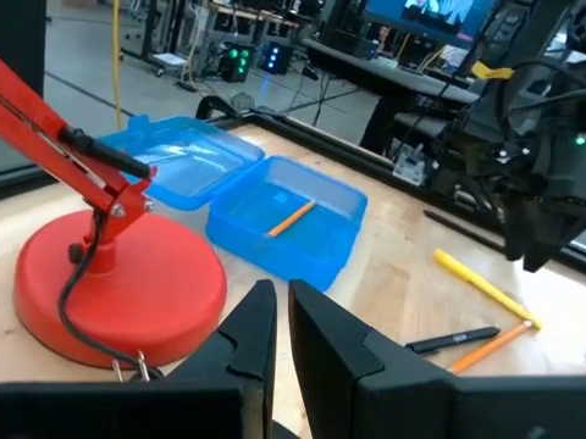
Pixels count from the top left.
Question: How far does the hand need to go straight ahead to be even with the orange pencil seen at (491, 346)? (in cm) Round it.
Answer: 21 cm

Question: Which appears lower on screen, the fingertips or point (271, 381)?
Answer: Point (271, 381)

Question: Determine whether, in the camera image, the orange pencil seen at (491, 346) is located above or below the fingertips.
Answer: Below

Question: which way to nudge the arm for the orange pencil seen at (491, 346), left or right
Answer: Right

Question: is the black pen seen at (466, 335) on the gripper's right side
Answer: Yes

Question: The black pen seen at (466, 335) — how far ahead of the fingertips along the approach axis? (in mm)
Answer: 208 mm

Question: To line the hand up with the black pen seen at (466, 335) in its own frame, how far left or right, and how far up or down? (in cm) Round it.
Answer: Right: 20 cm, down: 17 cm

